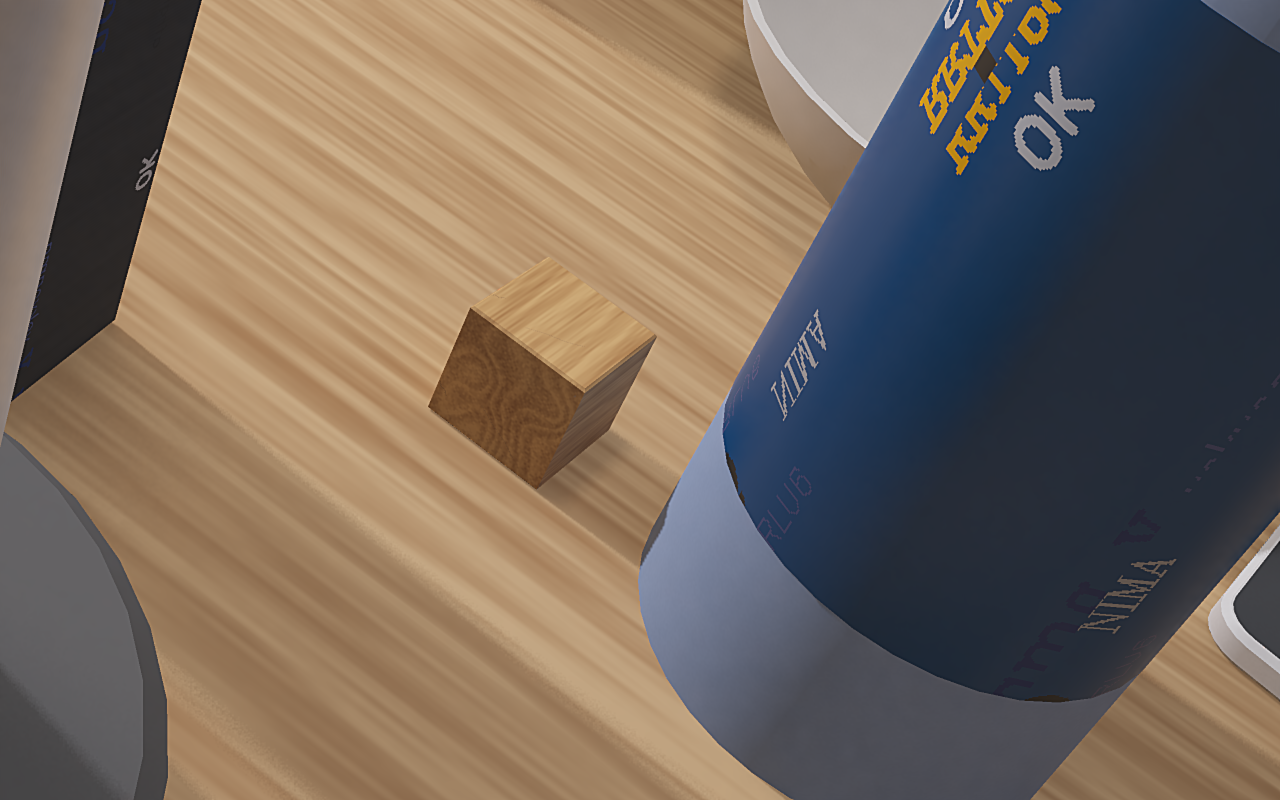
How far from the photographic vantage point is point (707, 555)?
32.1 centimetres

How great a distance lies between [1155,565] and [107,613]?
0.154 metres

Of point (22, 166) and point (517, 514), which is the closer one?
point (22, 166)

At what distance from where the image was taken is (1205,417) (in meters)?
0.262

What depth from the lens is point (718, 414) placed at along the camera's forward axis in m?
0.335

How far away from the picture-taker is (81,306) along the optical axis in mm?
326

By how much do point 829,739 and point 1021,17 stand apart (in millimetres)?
126

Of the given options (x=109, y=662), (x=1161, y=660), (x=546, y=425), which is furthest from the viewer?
(x=1161, y=660)

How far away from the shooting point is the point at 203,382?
1.124ft

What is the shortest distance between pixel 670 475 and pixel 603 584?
0.038 meters

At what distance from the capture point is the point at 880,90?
0.518 m

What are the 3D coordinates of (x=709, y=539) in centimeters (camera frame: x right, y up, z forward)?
(1.2, -2.4, 32.1)

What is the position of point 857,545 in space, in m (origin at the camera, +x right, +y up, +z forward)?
(0.034, -0.023, 0.293)

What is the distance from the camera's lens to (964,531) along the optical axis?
0.282 meters

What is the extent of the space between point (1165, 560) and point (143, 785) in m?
0.152

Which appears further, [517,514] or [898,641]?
[517,514]

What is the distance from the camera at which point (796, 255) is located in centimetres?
45.1
